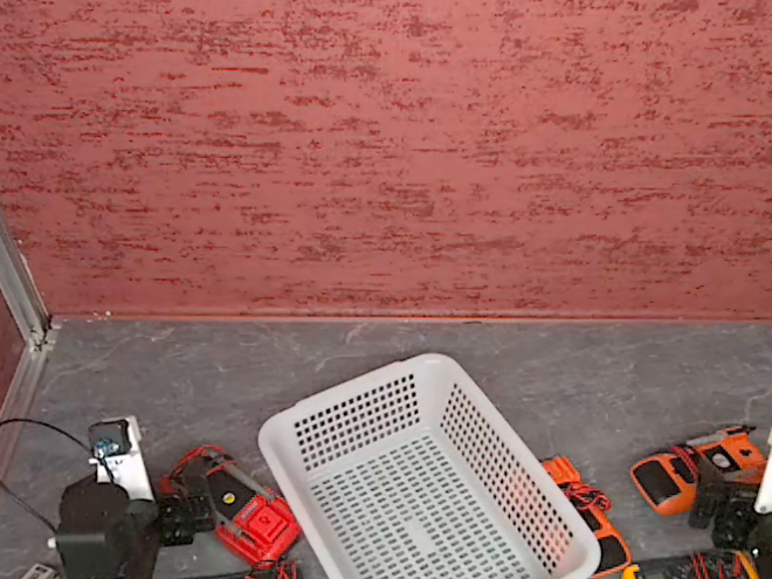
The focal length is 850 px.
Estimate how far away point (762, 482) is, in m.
0.819
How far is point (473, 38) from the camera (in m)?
0.930
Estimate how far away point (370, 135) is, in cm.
103.2
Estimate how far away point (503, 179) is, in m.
1.079
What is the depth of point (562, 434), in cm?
111.5
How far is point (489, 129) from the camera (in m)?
1.022
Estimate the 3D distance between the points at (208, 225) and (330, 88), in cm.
26.4
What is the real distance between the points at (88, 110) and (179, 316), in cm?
33.5
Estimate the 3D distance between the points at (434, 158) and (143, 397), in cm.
50.0
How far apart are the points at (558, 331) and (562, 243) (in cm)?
13.2
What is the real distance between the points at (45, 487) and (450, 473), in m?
0.505
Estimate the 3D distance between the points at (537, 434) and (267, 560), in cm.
39.0
